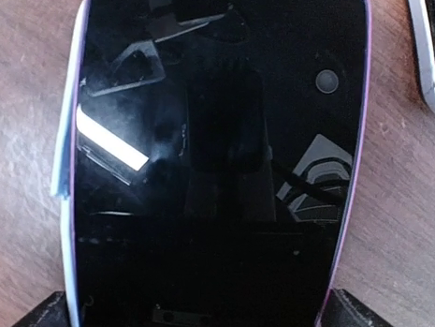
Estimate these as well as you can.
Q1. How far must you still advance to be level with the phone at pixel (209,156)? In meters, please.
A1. 0.006 m

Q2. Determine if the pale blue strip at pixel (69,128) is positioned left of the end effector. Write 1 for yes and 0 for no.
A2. 1

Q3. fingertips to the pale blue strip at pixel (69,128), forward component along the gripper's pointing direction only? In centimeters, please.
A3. 0.8 cm

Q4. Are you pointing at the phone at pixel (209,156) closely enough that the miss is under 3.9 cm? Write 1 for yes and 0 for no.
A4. 0

